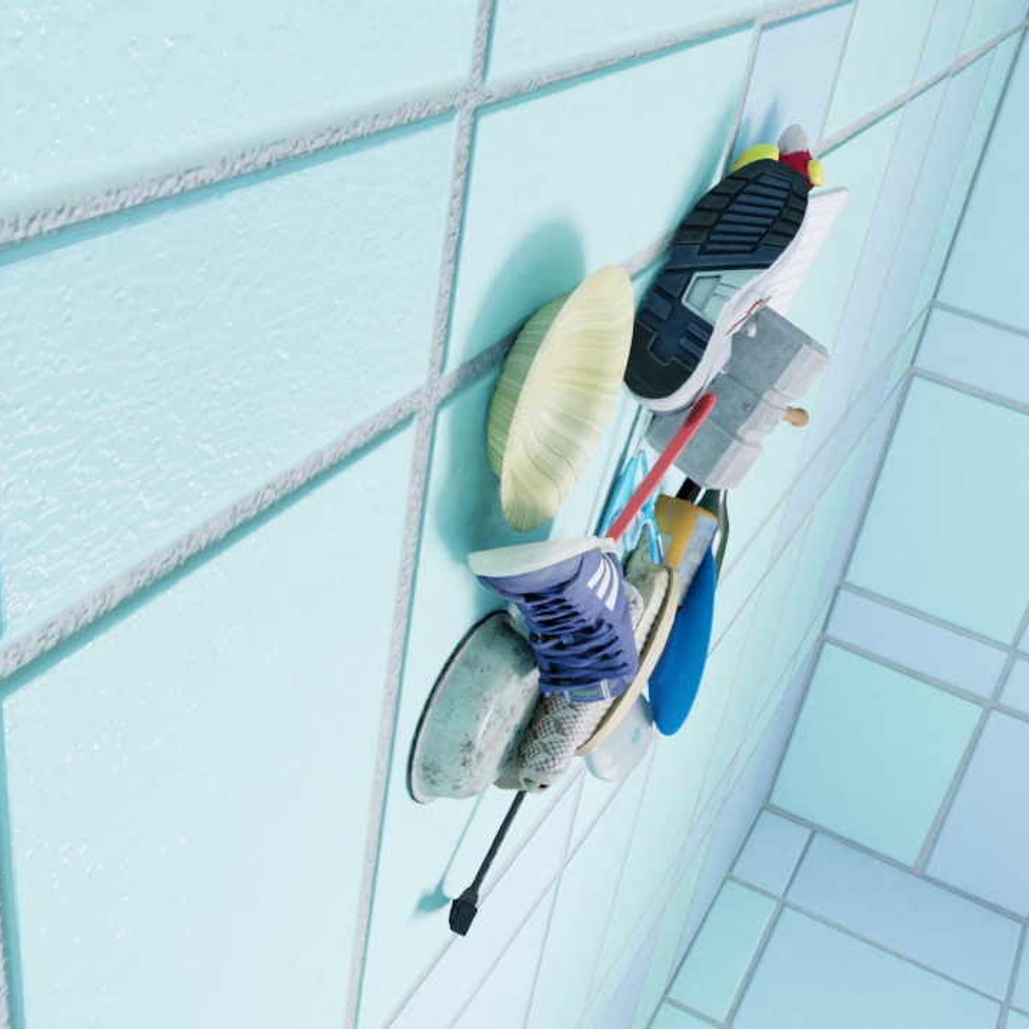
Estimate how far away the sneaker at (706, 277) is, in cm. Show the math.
Edges: (792, 166), (626, 387)
Actual size parallel to the image plane ≈ 23.1 cm
Size in pixels = √((792 − 626)² + (387 − 166)²) = 276 px
Focal length ≈ 1310 px
Depth = focal length × actual size ÷ size in pixels = 1310 × 23.1 ÷ 276 = 109.6 cm
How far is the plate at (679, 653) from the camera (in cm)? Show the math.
Edges: (716, 564), (655, 727)
Actual size parallel to the image plane ≈ 18.2 cm
Size in pixels = √((716 − 655)² + (727 − 564)²) = 174 px
Depth = focal length × actual size ÷ size in pixels = 1310 × 18.2 ÷ 174 = 137.0 cm
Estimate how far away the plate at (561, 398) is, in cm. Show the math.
Edges: (618, 265), (512, 529)
Actual size parallel to the image plane ≈ 18.7 cm
Size in pixels = √((618 − 512)² + (529 − 265)²) = 284 px
Depth = focal length × actual size ÷ size in pixels = 1310 × 18.7 ÷ 284 = 86.3 cm
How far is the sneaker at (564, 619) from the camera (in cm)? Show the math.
Edges: (472, 572), (623, 572)
Actual size parallel to the image plane ≈ 10.7 cm
Size in pixels = 623 − 472 = 151 px
Depth = focal length × actual size ÷ size in pixels = 1310 × 10.7 ÷ 151 = 92.8 cm
